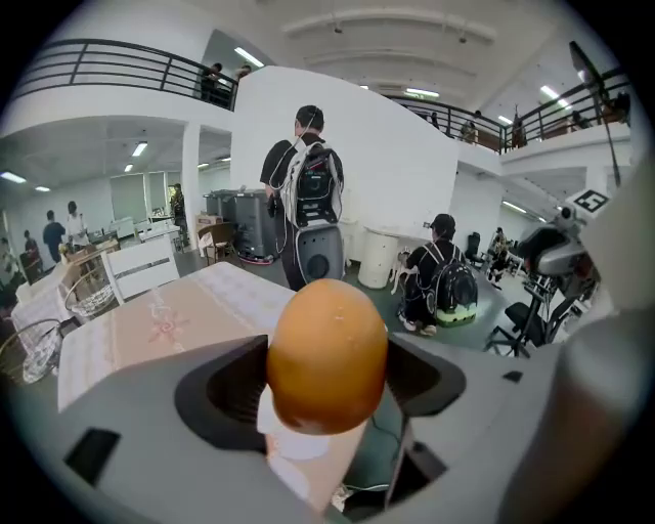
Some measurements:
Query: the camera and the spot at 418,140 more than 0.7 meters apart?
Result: yes
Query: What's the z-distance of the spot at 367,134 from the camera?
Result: From the lens, the spot at 367,134 is about 1.69 meters away.
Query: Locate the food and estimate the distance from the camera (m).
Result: 329,348, 0.06 meters
